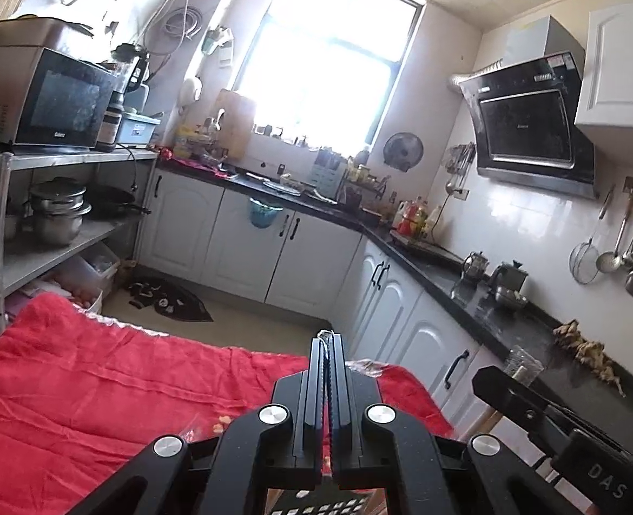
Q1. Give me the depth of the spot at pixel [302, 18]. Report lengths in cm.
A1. around 210.2 cm

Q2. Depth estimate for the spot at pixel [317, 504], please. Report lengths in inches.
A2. around 8.8 in

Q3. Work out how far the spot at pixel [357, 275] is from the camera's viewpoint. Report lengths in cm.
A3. around 182.7 cm

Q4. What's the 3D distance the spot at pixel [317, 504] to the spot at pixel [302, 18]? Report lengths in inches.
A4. around 109.9 in

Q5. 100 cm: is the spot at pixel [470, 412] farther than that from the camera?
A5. no

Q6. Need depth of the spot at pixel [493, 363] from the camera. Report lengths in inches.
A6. around 27.7 in

